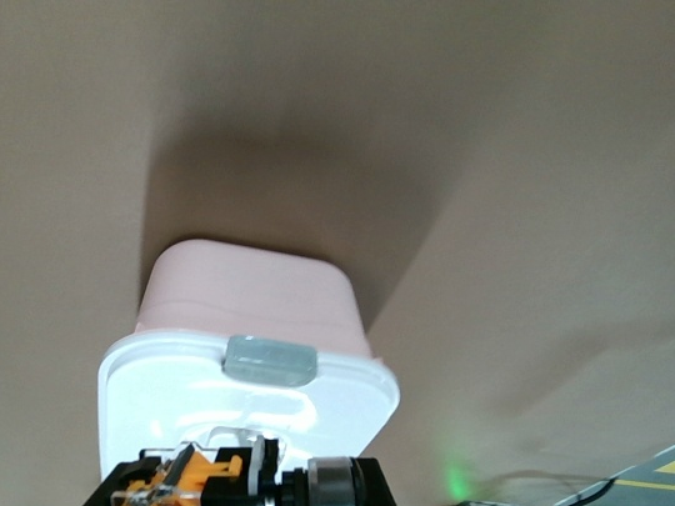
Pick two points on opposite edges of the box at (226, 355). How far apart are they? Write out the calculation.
Real size ≈ 20.0 cm
Edges: (103, 360), (369, 350)
Size in the image = sqrt((369 - 103)^2 + (360 - 350)^2) = 266 px
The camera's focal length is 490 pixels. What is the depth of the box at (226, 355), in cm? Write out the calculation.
Depth = focal length * real size / size in the image = 490 * 20.0 / 266 = 36.8 cm
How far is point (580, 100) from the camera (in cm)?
35.7
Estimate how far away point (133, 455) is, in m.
0.45
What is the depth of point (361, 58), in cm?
33.3
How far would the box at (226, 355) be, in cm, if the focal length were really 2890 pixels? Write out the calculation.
Depth = focal length * real size / size in the image = 2890 * 20.0 / 266 = 217.3 cm
